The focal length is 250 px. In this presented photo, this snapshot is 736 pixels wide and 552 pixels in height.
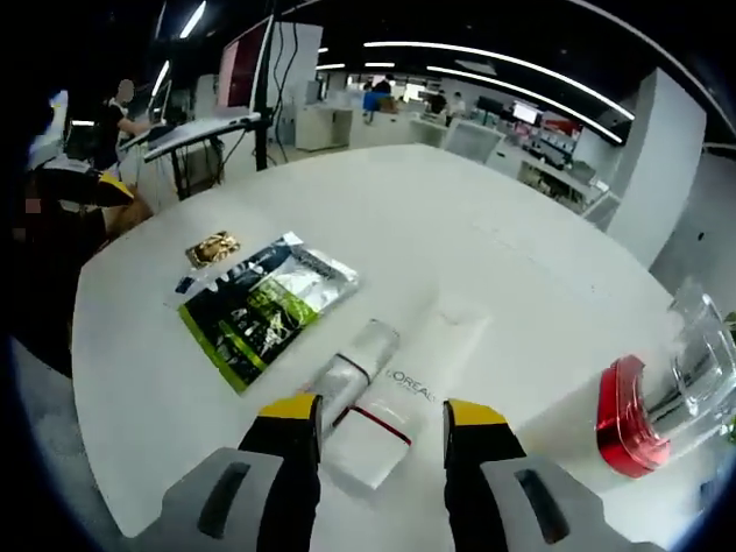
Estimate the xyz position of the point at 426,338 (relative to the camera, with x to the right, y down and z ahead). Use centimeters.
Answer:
(4.6, 4.9, 18.6)

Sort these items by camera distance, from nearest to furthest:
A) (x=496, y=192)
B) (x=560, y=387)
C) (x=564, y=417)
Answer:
(x=564, y=417) < (x=560, y=387) < (x=496, y=192)

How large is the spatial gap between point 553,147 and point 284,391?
6.026m

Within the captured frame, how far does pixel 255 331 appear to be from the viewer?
18.5 cm

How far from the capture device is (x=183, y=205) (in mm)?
358

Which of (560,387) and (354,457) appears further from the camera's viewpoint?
(560,387)

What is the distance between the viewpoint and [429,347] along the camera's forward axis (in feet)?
0.579

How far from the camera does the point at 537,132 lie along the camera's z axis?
137.96 inches

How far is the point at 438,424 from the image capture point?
0.472 ft

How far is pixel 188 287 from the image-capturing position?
212mm

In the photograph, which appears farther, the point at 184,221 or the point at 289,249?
the point at 184,221

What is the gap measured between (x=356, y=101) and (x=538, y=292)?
3125 millimetres

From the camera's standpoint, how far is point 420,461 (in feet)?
0.404

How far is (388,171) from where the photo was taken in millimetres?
539

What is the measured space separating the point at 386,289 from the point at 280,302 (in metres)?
0.102

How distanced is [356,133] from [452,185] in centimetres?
253.3

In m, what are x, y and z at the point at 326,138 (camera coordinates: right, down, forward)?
(-0.662, -2.133, 3.342)

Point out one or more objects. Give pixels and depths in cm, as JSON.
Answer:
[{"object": "round white table", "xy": [485, 228], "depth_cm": 37.6}]
